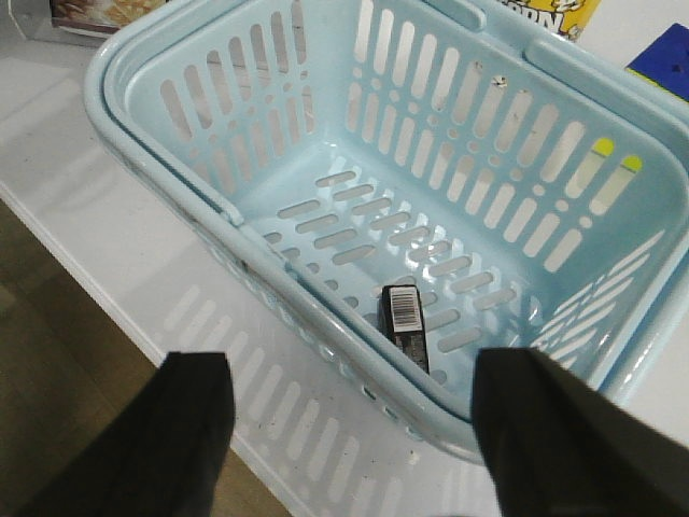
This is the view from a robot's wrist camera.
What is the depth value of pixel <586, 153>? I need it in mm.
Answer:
332 millimetres
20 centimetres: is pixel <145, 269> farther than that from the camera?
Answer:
Yes
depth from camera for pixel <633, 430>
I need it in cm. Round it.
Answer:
8 centimetres
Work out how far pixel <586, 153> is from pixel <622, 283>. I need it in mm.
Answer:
94 millimetres
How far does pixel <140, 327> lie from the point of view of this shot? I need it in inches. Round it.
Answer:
16 inches
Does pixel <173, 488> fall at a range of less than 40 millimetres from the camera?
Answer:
No
